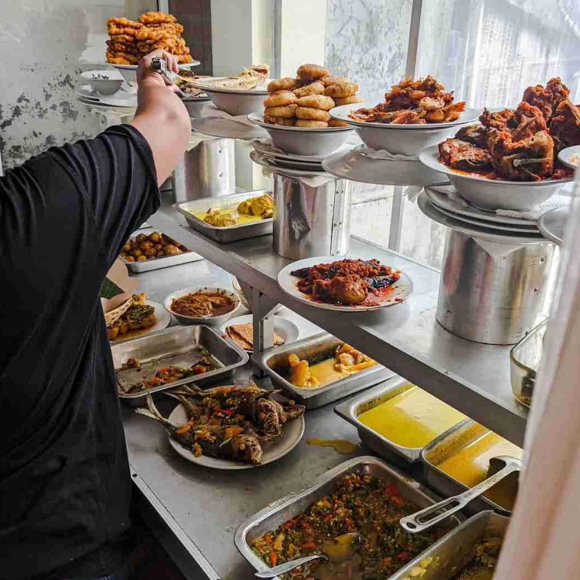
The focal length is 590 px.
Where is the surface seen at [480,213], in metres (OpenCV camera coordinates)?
(0.33, -0.13, 1.01)

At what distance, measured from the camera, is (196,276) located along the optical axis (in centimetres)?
264

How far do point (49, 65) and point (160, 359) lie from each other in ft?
5.90

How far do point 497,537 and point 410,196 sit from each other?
0.76 metres

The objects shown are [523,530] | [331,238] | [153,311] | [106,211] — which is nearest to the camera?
[523,530]

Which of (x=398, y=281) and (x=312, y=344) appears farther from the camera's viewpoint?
(x=312, y=344)

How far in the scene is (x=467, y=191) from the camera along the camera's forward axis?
1.02 m

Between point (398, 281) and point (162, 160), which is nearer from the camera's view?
point (162, 160)

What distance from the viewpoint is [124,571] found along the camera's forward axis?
1.32 meters

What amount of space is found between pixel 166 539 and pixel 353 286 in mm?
753

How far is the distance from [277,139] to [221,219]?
363mm

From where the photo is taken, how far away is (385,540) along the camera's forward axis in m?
1.30

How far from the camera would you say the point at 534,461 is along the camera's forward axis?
18.4 inches

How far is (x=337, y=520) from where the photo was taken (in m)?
1.34

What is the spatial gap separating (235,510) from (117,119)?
2.30 meters

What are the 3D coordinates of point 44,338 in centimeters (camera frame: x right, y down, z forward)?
(-39, 8, 94)

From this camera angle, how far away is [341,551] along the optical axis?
4.21ft

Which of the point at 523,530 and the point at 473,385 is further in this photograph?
the point at 473,385

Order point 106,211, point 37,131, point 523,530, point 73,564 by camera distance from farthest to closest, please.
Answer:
point 37,131 > point 73,564 > point 106,211 > point 523,530

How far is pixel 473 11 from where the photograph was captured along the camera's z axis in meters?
1.82

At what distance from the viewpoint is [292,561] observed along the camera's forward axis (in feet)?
3.85

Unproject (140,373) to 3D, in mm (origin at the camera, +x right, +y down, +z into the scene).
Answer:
(-509, 285, 2009)

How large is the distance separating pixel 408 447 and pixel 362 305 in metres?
0.52
